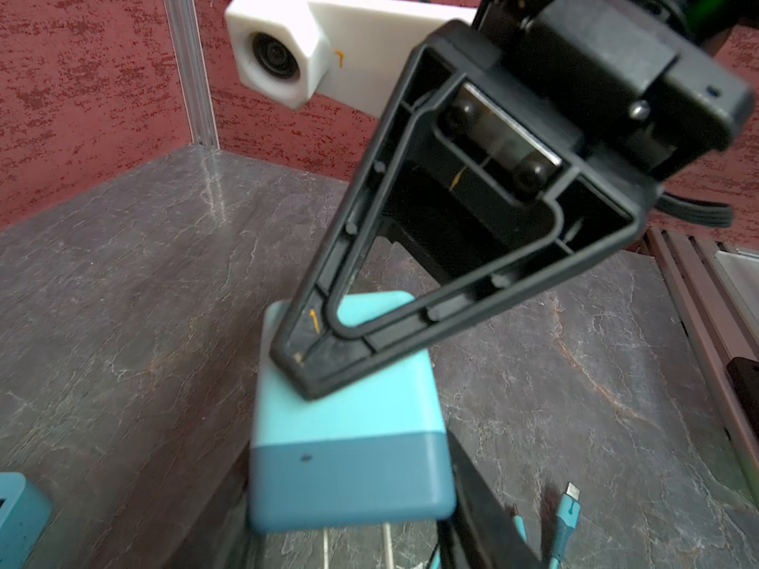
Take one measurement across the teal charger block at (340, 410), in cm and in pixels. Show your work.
Real size ≈ 3.9 cm
Edge pixels: (254, 418), (439, 403)
Size in pixels = √((439 − 254)² + (418 − 403)²) = 186 px
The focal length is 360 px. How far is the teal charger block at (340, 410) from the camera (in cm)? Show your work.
Depth = focal length × real size ÷ size in pixels = 360 × 3.9 ÷ 186 = 7.5 cm
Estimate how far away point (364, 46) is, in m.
0.13
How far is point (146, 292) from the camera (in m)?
0.35
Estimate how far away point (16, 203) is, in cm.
44.5
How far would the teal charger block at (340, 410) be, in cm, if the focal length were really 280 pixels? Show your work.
Depth = focal length × real size ÷ size in pixels = 280 × 3.9 ÷ 186 = 5.9 cm
